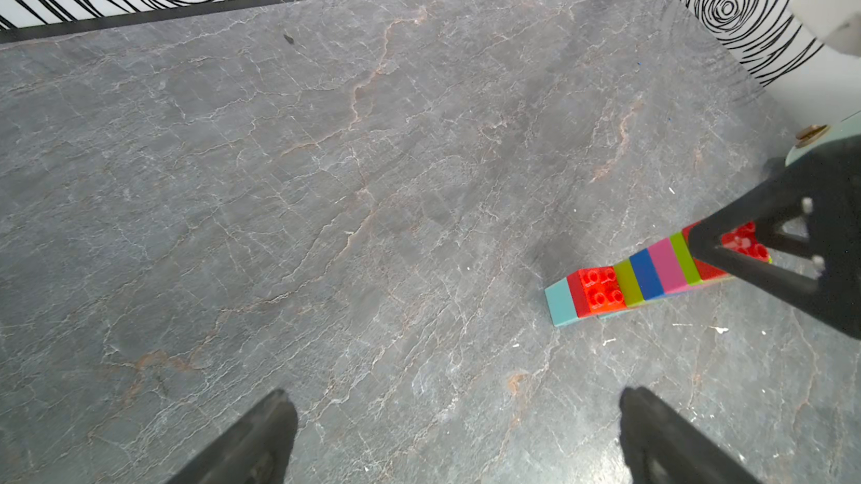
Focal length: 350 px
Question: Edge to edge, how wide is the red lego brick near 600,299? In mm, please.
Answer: 35 mm

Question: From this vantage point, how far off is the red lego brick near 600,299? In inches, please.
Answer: 10.4 in

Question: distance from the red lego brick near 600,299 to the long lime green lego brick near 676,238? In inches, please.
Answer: 2.7 in

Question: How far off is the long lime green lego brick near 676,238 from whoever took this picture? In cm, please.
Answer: 22.4 cm

